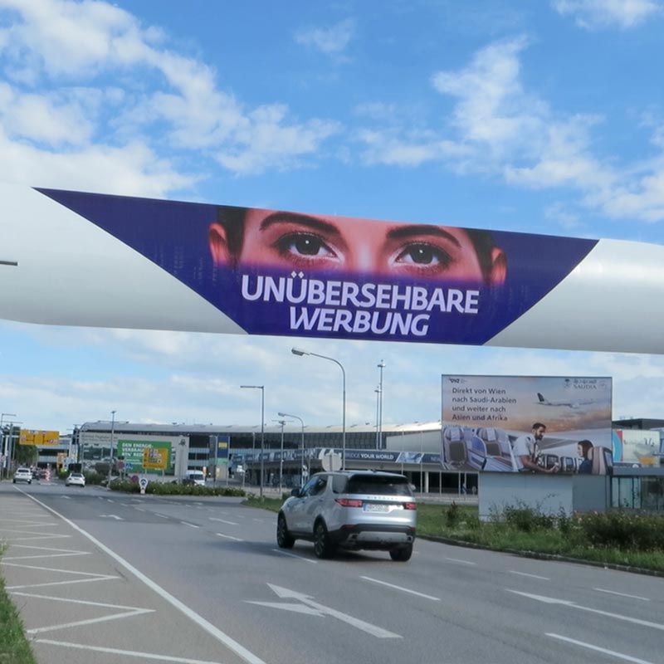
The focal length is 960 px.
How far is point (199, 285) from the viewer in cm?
2356

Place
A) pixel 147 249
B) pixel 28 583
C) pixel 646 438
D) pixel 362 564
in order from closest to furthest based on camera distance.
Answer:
1. pixel 28 583
2. pixel 362 564
3. pixel 147 249
4. pixel 646 438

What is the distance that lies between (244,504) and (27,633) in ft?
154

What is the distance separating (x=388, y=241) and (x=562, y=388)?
88.2ft

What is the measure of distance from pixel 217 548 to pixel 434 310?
8263 millimetres

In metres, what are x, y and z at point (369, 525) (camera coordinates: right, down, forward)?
(0.77, 3.95, 19.52)

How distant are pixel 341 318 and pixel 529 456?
88.3ft

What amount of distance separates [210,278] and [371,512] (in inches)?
295

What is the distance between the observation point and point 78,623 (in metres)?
10.4

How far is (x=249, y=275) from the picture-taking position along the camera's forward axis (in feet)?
78.6

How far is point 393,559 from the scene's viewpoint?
20.5 meters

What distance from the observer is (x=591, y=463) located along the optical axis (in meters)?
49.2

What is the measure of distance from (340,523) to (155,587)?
6336 mm

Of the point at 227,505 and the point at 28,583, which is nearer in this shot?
the point at 28,583

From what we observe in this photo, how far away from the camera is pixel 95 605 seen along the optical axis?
11.9 m

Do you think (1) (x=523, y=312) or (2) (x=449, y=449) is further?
(2) (x=449, y=449)

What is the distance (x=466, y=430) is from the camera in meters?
48.6

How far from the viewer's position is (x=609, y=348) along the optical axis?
26.8 m

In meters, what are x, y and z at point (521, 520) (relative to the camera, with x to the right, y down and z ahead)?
(5.65, 5.63, 28.55)

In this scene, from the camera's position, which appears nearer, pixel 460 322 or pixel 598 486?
pixel 460 322

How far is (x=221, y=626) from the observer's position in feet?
34.3

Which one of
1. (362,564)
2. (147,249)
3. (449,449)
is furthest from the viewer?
(449,449)

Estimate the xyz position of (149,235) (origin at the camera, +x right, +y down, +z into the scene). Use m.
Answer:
(-4.43, -2.35, 23.30)
